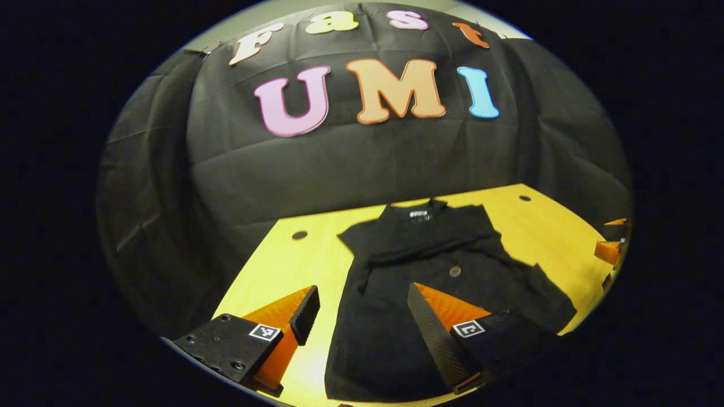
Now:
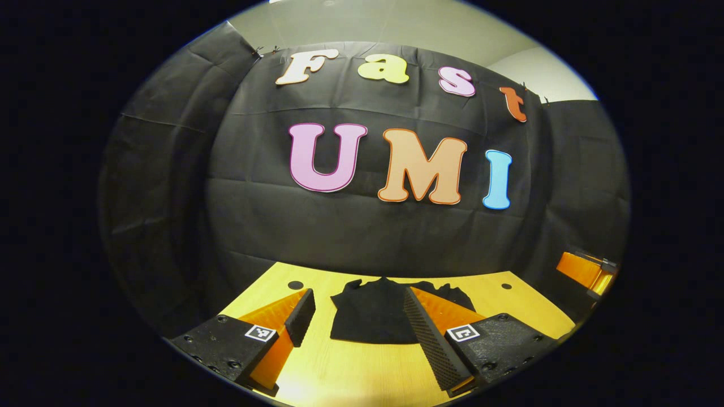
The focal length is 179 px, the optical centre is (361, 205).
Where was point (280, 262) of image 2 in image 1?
[281, 219]
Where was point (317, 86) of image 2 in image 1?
[270, 52]
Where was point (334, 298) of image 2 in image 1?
[341, 237]
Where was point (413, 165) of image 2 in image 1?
[386, 86]
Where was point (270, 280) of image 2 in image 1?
[273, 239]
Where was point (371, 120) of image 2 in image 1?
[331, 61]
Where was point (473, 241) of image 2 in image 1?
[473, 153]
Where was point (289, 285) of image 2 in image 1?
[293, 237]
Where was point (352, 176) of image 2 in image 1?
[326, 109]
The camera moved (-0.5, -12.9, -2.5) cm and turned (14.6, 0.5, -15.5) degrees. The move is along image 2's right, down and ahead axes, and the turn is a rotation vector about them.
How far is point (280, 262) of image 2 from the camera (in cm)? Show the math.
In image 1: (281, 219)
Lens distortion: too large to triangulate
Depth ≈ 64.9 cm
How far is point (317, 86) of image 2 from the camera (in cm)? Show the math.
In image 1: (270, 52)
Lens distortion: too large to triangulate
Depth ≈ 59.7 cm
